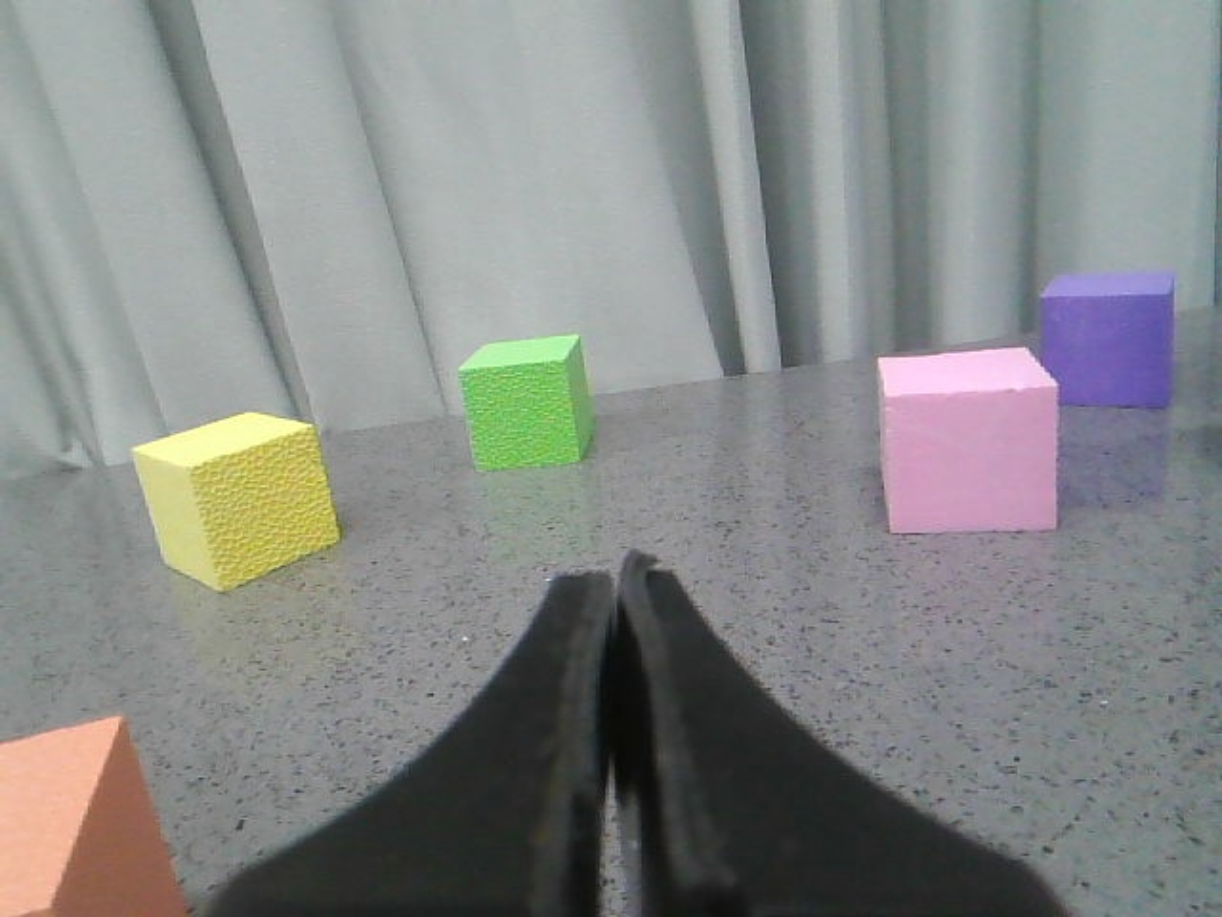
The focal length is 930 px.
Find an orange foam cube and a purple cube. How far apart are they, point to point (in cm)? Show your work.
Orange foam cube: at (83, 849), depth ~ 17.4 cm
Purple cube: at (1104, 323), depth ~ 48.4 cm
Offset in the image plane ~ 37.3 cm
Depth offset = 48.4 - 17.4 = 31.0 cm
Straight-line distance = sqrt(offset in the image plane**2 + depth offset**2) = sqrt(37.3**2 + 31.0**2) = 48.5 cm
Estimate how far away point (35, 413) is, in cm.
63.0
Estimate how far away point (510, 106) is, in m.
0.607
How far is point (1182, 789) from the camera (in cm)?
23.0
